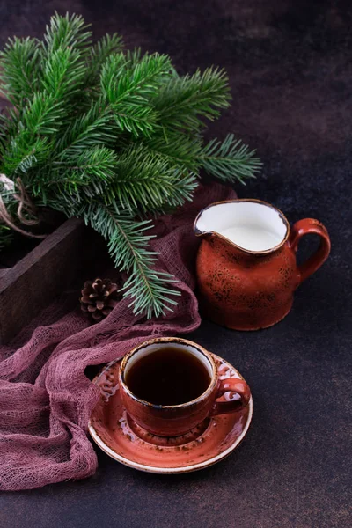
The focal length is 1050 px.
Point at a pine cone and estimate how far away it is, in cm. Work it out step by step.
Location: (99, 298)
Edges: (88, 314), (110, 281)
Size in the image = sqrt((110 - 88)^2 + (314 - 281)^2) = 40 px
Actual size: about 4.0 cm
Depth = focal length * actual size / size in the image = 1050 * 4.0 / 40 = 105.0 cm
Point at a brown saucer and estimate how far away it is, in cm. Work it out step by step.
Location: (158, 447)
Edges: (88, 426), (241, 438)
Size in the image = sqrt((241 - 88)^2 + (438 - 426)^2) = 153 px
Actual size: about 13.8 cm
Depth = focal length * actual size / size in the image = 1050 * 13.8 / 153 = 94.7 cm
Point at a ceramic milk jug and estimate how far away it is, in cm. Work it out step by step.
Location: (251, 261)
Edges: (228, 326), (272, 207)
Size in the image = sqrt((272 - 228)^2 + (326 - 207)^2) = 127 px
Actual size: about 12.9 cm
Depth = focal length * actual size / size in the image = 1050 * 12.9 / 127 = 106.7 cm
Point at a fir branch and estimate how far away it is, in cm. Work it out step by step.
Location: (134, 259)
Edges: (99, 203), (165, 312)
Size in the image = sqrt((165 - 99)^2 + (312 - 203)^2) = 127 px
Actual size: about 12.7 cm
Depth = focal length * actual size / size in the image = 1050 * 12.7 / 127 = 105.0 cm
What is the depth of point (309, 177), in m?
1.295
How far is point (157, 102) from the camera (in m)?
1.119
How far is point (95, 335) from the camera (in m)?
1.031
